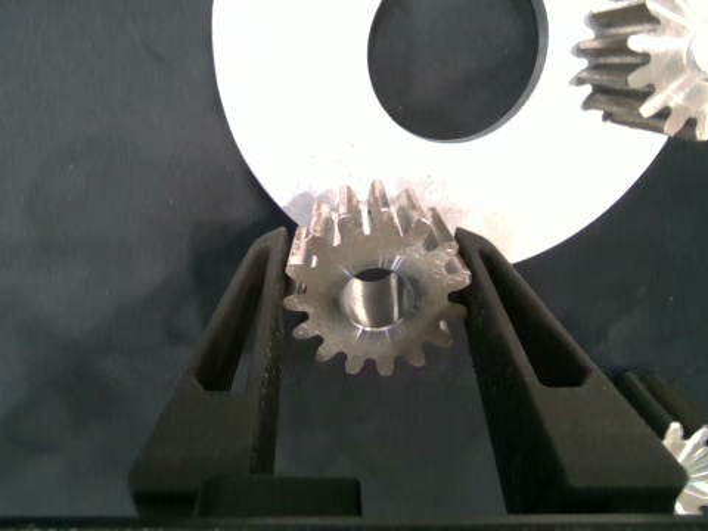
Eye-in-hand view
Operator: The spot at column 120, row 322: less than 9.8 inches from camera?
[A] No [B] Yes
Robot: [B] Yes
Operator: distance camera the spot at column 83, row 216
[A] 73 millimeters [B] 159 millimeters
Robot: [B] 159 millimeters
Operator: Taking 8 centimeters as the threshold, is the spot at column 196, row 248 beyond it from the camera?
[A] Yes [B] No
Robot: [A] Yes
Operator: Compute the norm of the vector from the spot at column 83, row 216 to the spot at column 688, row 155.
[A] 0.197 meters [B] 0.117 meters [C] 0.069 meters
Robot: [A] 0.197 meters
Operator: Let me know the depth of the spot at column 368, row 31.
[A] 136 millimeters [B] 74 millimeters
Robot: [A] 136 millimeters
